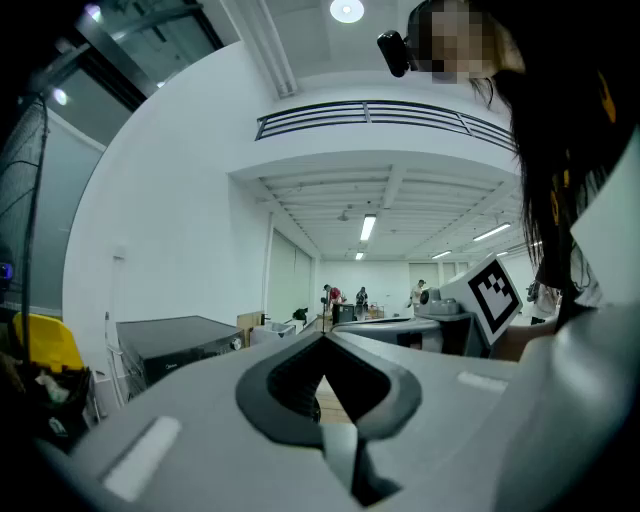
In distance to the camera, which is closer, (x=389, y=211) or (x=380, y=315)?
(x=389, y=211)

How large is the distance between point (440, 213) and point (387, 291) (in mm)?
3879

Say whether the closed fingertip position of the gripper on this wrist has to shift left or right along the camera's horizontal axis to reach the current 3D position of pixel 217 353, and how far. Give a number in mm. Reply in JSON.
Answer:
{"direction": "left", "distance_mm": 502}

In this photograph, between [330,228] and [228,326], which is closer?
[228,326]

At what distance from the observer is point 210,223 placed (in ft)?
4.342

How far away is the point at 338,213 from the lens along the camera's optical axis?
293.7 centimetres

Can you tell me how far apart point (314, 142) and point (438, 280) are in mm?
6841

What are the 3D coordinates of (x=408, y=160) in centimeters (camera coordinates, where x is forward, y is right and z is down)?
(125.0, 90.2, -101.2)

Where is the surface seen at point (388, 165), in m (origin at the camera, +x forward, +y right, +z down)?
(1.579, 0.835, -1.149)

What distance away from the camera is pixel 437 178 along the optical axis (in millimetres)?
1605

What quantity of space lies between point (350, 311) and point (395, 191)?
96.34 inches

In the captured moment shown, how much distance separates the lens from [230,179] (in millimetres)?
1533

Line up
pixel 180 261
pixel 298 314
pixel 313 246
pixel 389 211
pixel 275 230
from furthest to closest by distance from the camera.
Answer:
pixel 313 246, pixel 298 314, pixel 275 230, pixel 389 211, pixel 180 261

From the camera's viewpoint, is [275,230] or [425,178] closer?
[425,178]

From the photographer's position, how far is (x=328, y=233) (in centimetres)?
412.5

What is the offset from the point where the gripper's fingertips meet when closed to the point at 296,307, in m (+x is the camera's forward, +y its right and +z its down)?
(4.200, -0.703, 1.372)

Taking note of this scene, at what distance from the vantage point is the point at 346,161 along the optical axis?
1385 mm

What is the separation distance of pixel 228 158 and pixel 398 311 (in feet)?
21.913

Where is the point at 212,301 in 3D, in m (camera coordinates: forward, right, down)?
(1.348, -1.119, 0.440)

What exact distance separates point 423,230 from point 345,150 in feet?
10.497

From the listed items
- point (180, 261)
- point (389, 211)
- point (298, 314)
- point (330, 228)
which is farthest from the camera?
point (298, 314)

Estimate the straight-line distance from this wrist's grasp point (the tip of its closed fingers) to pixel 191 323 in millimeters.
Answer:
1073

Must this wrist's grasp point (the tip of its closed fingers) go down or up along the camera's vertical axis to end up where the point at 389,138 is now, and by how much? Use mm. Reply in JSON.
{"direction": "up", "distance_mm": 1252}

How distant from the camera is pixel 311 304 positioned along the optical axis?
5.691 metres

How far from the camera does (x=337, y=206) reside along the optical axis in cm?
266.8

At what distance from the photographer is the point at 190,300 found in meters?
1.088

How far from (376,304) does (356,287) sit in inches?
41.16
